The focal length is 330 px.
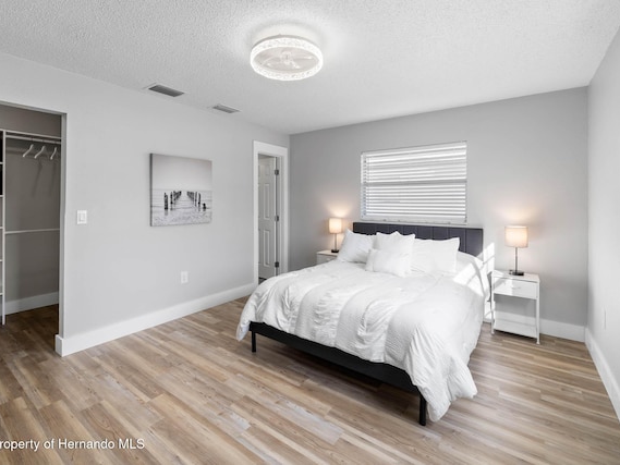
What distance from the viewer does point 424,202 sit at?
427 centimetres

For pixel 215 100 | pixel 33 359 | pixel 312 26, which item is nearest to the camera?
pixel 312 26

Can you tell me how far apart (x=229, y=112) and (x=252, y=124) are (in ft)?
2.06

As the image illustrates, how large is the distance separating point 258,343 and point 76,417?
1.52m

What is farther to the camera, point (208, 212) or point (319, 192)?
point (319, 192)

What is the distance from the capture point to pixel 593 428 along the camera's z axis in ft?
6.74

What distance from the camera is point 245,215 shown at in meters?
4.73

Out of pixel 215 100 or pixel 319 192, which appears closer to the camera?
pixel 215 100

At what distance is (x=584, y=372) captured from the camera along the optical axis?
9.00 ft

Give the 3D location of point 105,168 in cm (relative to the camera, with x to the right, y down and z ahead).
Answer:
(-198, -62, 310)

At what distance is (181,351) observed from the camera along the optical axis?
2995 millimetres

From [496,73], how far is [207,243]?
354cm

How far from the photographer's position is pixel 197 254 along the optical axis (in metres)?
4.08

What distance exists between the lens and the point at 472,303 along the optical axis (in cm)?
284

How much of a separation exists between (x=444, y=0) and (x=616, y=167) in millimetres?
1633

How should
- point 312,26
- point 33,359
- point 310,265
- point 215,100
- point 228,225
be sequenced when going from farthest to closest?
point 310,265, point 228,225, point 215,100, point 33,359, point 312,26

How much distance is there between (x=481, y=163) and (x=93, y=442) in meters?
4.25

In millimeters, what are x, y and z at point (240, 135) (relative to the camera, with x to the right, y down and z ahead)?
(-979, -1350, 4569)

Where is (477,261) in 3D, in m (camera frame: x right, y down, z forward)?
(1.79, 0.32, 3.64)

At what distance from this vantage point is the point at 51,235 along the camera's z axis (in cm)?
415

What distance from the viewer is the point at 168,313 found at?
147 inches

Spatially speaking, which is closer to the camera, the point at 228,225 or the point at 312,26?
the point at 312,26

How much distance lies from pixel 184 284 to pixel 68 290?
1.25 metres
